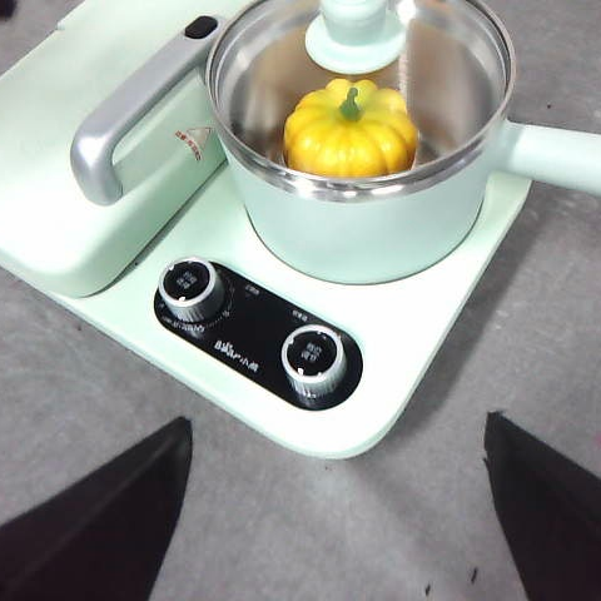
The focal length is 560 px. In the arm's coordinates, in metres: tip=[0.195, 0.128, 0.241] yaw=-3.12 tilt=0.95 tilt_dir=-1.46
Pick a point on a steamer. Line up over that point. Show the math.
Steamer: at (363, 232)
Going straight down, the gripper lands at: (386, 574)
Error right in the image ≈ 0.001 m
Error up in the image ≈ 0.140 m
Image right, in the arm's axes = (cos(yaw), sin(yaw)) = (cos(-3.12), sin(-3.12)) = (-1.000, -0.022)
Image up, in the arm's axes = (-sin(yaw), cos(yaw)) = (0.022, -1.000)
Move = error right × image right + error up × image up = 0.001 × (-1.000, -0.022) + 0.140 × (0.022, -1.000) = (0.002, -0.140) m
Goal = tip + move = (0.195, 0.128) + (0.002, -0.140) = (0.197, -0.012) m
Distance to move = √(0.002² + (-0.140)²) = 0.140 m
Lined up to begin with (within 0.02 m)? 0.140 ≥ 0.02, so no
